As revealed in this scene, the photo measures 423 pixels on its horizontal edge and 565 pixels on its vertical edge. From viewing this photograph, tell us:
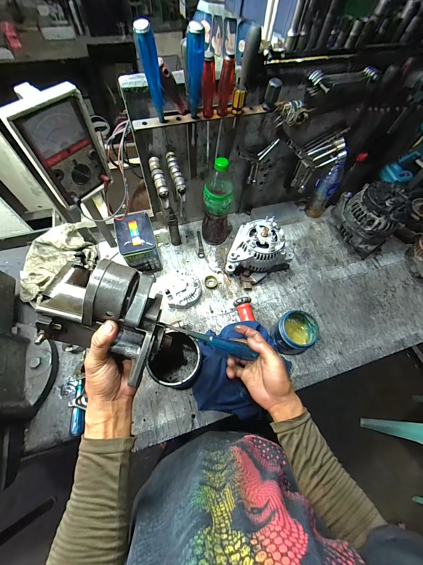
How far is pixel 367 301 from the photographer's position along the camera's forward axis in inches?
26.51

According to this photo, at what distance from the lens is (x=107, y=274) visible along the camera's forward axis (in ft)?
0.907

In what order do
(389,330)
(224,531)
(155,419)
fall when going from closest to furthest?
1. (224,531)
2. (155,419)
3. (389,330)

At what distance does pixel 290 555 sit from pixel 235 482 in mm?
123

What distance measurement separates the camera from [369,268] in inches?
28.92

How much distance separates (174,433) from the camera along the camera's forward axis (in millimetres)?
505

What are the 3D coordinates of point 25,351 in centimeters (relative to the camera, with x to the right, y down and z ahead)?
(-45.8, 17.0, 55.3)

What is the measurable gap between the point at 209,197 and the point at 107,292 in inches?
15.41

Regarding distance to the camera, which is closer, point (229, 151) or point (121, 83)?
point (121, 83)

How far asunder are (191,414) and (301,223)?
27.44 inches

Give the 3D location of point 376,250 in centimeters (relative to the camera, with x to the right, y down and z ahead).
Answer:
(56.3, -10.8, 76.4)

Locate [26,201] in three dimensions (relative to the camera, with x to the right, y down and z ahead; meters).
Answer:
(-0.856, -0.374, 1.036)

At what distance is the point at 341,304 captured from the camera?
2.194ft

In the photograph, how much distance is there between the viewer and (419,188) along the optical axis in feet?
4.629

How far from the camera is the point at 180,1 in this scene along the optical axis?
107.9cm

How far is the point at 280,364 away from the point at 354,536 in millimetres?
228

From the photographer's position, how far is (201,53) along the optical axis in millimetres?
345

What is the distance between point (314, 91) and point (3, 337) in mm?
863

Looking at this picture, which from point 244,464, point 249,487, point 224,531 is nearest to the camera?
point 224,531

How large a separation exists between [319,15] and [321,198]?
441 millimetres

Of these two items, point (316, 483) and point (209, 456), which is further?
point (209, 456)

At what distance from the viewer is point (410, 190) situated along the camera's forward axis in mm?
1459

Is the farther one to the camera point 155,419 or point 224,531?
point 155,419
